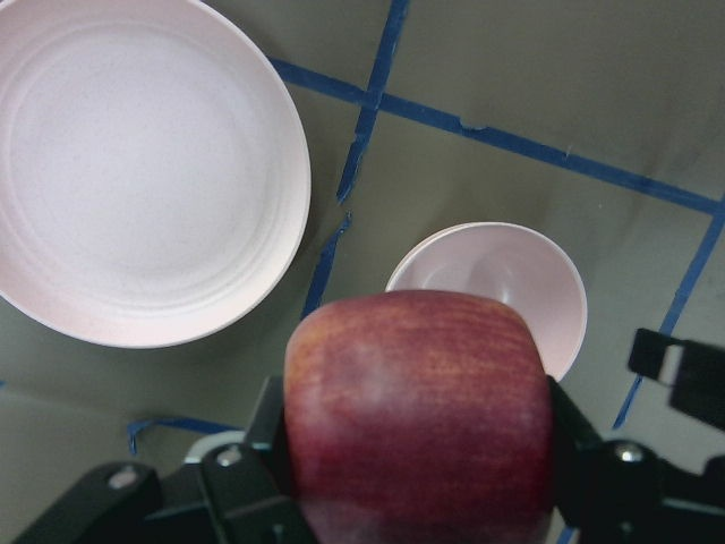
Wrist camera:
**Question:** From where this photo was taken, how far away is pixel (186,354)? Round it. Reply in plain English.
**Answer:** Pixel (186,354) has a depth from the camera of 34 cm.

**Question:** Calculate the distance from pixel (80,212) to pixel (694,50). Round it. Reply in plain English.
**Answer:** The distance separating pixel (80,212) and pixel (694,50) is roughly 38 cm.

**Question:** Check whether the distance from the camera to pixel (332,383) is below 7 cm.
**Answer:** No.

